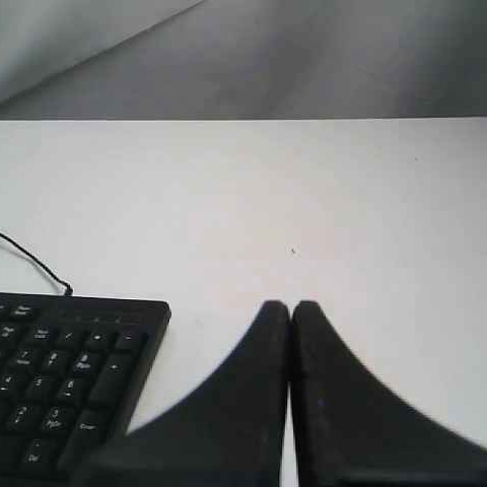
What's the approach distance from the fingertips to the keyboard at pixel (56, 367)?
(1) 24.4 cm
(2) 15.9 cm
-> (2)
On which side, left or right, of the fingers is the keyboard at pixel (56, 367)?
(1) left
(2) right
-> (1)
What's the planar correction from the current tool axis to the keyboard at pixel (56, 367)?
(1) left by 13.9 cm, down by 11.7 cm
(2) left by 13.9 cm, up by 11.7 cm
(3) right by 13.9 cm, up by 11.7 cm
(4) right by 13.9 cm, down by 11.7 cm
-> (1)
